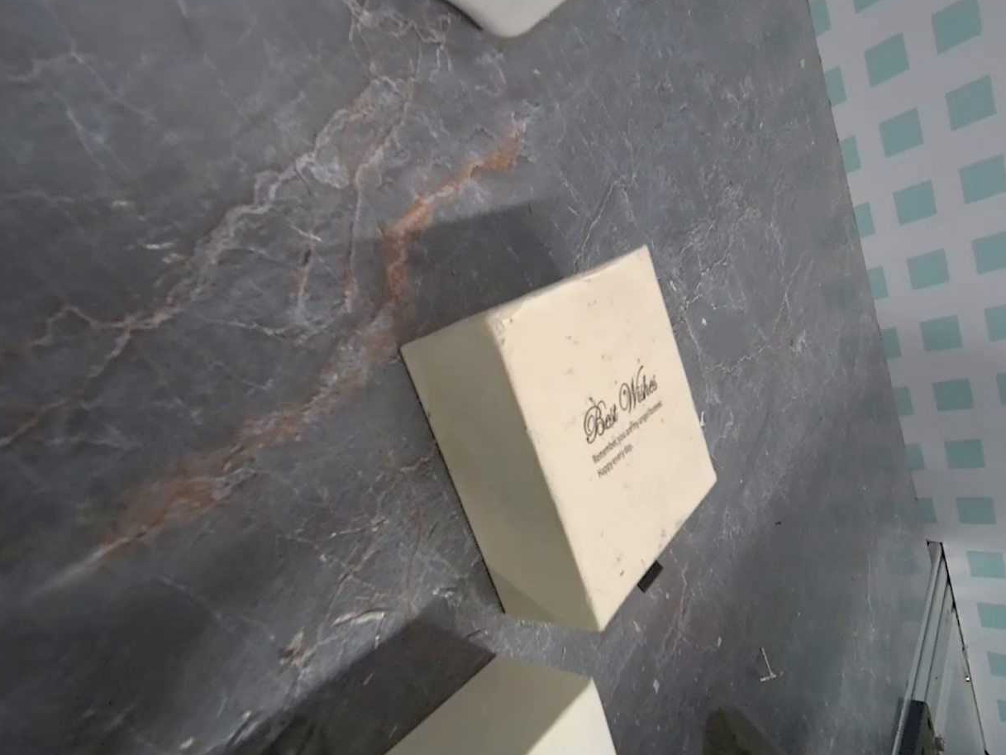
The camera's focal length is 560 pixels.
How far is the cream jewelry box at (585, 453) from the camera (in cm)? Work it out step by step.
Real span ≈ 7.7 cm
Edges: (523, 298), (636, 580)
Span in the image = √((636 − 523)² + (580 − 298)²) = 304 px
Distance = focal length × real span ÷ span in the image = 560 × 7.7 ÷ 304 = 14.2 cm
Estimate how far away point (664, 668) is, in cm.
21.8
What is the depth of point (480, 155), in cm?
17.9
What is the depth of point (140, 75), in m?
0.11
